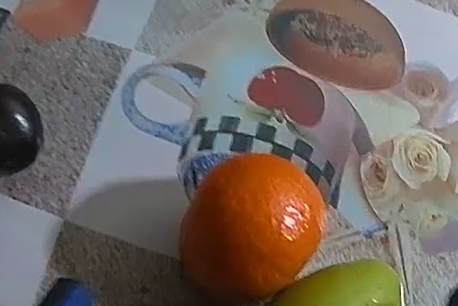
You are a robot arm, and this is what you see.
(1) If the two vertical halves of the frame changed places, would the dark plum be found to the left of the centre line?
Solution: no
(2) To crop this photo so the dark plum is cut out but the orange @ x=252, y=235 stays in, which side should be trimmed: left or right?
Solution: left
